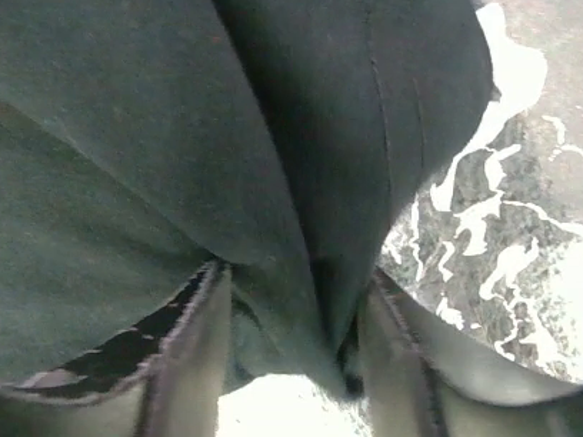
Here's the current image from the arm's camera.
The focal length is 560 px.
**Question:** What's the z-distance of the point at (66, 379) from the camera (cm)?
**Answer:** 7.6

**Question:** Is the point at (486, 156) less than 30 centimeters away from where the picture was taken?
**Answer:** yes

**Question:** What's the range from the camera to the point at (226, 286) (cm)?
**Answer:** 14.4

**Question:** What is the depth value of the point at (249, 86) (cm)?
**Answer:** 11.9

